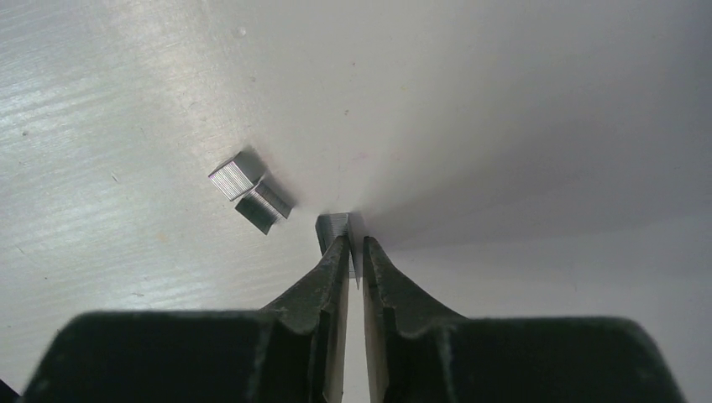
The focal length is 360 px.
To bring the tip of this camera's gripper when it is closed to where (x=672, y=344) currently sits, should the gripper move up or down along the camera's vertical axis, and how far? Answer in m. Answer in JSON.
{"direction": "down", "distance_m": 0.049}

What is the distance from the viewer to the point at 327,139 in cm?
12.9

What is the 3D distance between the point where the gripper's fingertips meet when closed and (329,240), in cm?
1.0

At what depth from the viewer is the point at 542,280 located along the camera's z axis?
0.153m

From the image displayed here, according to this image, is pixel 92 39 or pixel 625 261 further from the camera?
pixel 625 261

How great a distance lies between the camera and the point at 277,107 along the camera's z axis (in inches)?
4.89

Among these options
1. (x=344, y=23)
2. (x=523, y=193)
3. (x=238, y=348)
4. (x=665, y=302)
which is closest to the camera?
(x=238, y=348)

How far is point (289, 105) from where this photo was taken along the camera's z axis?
12.4 cm

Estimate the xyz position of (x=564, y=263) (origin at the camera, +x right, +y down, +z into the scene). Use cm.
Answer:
(8.5, 2.5, 14.8)

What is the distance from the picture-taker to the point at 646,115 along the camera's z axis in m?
0.117

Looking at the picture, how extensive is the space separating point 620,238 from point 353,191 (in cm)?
10.6

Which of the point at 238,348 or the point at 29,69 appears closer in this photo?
the point at 238,348

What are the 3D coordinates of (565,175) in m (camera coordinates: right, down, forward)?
(0.074, -0.009, 0.129)

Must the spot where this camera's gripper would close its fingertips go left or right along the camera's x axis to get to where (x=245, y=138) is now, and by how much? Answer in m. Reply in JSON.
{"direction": "left", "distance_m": 0.039}

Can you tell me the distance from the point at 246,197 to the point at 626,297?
167 mm

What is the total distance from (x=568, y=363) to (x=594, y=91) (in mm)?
112

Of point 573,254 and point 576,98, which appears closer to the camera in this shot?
point 576,98

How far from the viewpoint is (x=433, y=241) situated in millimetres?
147

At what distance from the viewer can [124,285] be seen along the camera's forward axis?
17.3cm

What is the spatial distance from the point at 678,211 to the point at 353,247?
0.124 metres

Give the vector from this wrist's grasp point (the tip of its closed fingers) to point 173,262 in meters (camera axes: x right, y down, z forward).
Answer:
(-0.083, 0.010, 0.014)

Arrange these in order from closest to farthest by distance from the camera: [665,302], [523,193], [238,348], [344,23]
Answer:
[238,348]
[344,23]
[523,193]
[665,302]

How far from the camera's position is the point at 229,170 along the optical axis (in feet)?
0.428

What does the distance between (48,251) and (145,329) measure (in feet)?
0.598

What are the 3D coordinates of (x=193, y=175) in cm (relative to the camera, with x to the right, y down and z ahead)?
(-6.5, -1.0, 14.0)

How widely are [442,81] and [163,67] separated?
93mm

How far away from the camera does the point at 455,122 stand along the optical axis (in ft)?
0.402
